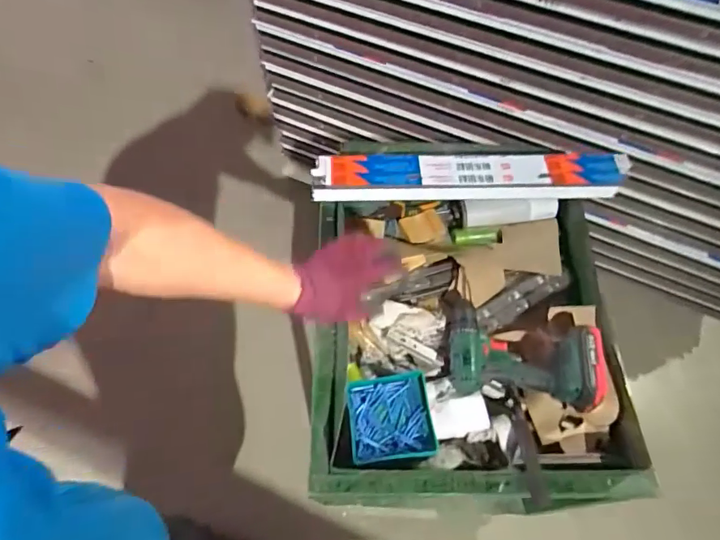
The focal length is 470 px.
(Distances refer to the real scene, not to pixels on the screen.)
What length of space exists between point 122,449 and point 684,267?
5.651ft

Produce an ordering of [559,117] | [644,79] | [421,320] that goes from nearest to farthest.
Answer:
[421,320]
[644,79]
[559,117]

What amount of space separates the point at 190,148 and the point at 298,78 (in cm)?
86.1

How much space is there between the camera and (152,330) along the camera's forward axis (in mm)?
1432

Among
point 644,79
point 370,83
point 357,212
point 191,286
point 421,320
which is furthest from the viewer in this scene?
point 370,83

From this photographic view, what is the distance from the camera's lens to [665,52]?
994 millimetres

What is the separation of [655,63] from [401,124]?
2.101ft

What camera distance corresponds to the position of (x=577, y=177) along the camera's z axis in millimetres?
846

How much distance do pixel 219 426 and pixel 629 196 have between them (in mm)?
1333

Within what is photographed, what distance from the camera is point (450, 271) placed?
89.0 cm

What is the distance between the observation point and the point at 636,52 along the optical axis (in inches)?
39.70

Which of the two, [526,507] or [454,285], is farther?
[526,507]

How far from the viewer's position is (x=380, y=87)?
1333 millimetres

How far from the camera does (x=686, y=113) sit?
107.2 centimetres

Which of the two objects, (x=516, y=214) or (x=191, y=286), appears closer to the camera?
(x=191, y=286)

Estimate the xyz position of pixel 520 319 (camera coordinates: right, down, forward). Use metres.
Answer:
(0.293, 0.091, 0.855)

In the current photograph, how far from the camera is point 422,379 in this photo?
748mm

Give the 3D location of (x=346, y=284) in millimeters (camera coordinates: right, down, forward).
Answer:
(-18, 19, 634)

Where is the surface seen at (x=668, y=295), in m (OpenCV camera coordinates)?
(1.028, 0.085, 1.566)

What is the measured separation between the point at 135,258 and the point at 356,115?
113.8cm

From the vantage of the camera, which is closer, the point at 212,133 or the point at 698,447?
the point at 698,447

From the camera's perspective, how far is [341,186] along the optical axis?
81.6cm

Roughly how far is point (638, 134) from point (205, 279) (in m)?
1.124
